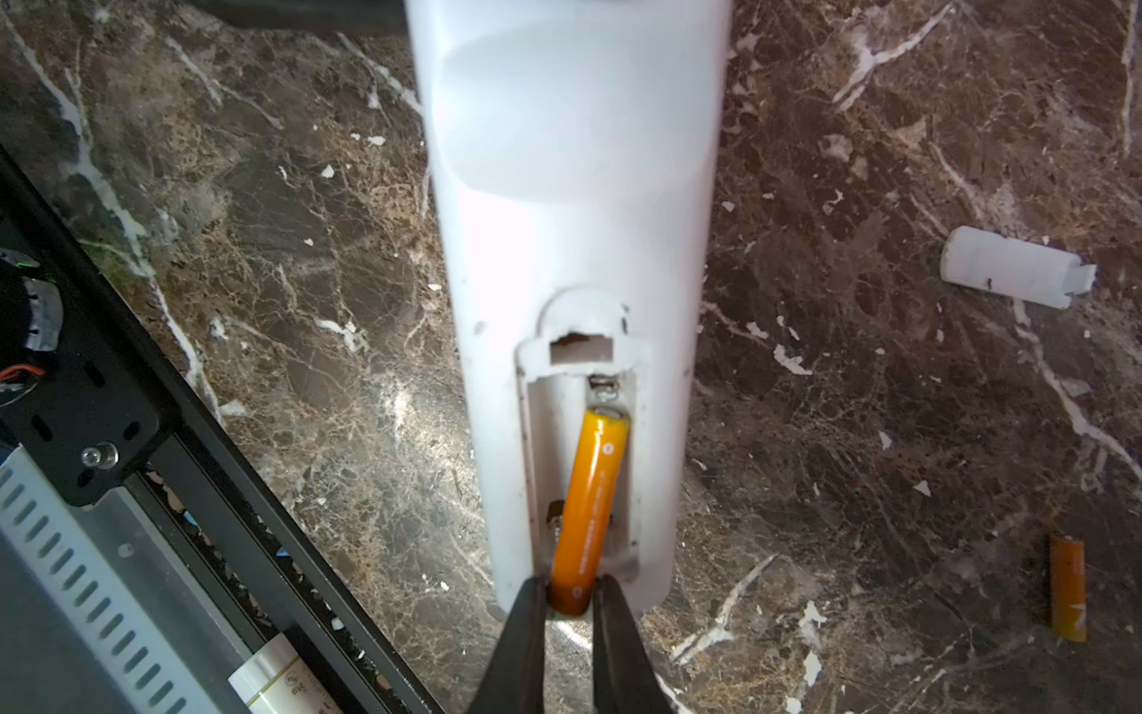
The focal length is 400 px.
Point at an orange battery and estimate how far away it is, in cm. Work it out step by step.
Location: (604, 432)
Edge pixels: (563, 613), (609, 410)
Size in pixels = sqrt((609 - 563)^2 + (613 - 410)^2) = 208 px
Real size ≈ 4.5 cm
Distance from the camera = focal length * real size / size in pixels = 400 * 4.5 / 208 = 8.7 cm
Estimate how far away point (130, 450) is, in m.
0.212
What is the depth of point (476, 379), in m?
0.079
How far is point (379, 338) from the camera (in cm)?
21.3
